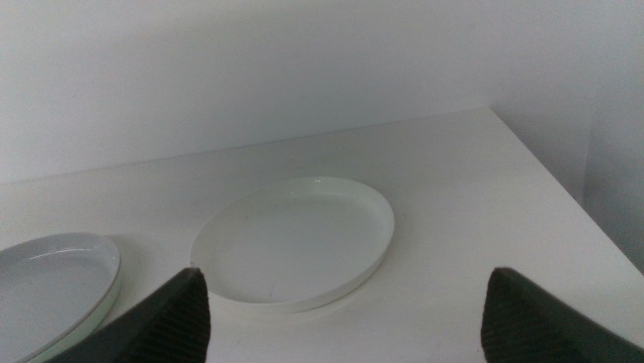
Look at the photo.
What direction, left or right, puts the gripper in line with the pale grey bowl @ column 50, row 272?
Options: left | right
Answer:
left
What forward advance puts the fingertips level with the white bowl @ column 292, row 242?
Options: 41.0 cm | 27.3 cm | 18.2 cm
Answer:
27.3 cm
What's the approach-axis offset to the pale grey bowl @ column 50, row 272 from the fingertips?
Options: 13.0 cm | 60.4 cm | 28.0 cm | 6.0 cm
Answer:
28.0 cm
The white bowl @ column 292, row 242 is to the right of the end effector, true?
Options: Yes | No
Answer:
No
